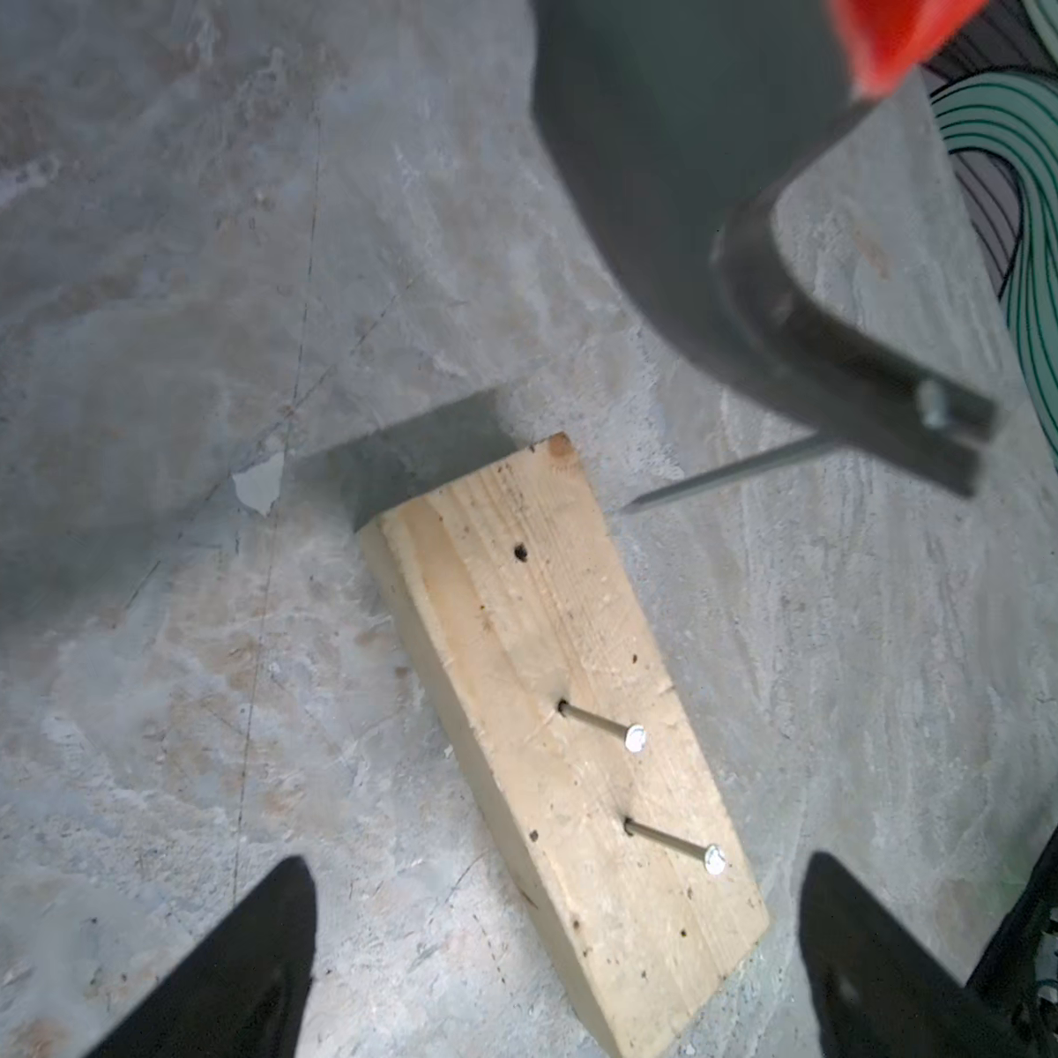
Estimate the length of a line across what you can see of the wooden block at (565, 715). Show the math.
Actual size: about 19.8 cm
Edge pixels: (459, 480), (698, 1009)
Apparent size = sqrt((698 - 459)^2 + (1009 - 480)^2) = 580 px
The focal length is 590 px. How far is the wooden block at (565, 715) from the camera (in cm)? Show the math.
Distance from the camera = focal length * actual size / apparent size = 590 * 19.8 / 580 = 20.1 cm
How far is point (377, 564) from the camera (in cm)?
20.4
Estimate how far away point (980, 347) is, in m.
0.45
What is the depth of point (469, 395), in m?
0.25
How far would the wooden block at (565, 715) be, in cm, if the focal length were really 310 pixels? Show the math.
Distance from the camera = focal length * actual size / apparent size = 310 * 19.8 / 580 = 10.6 cm
